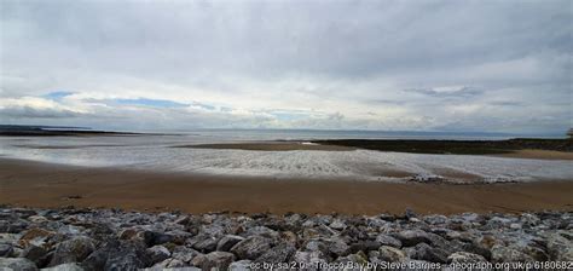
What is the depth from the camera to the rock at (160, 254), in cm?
409.0
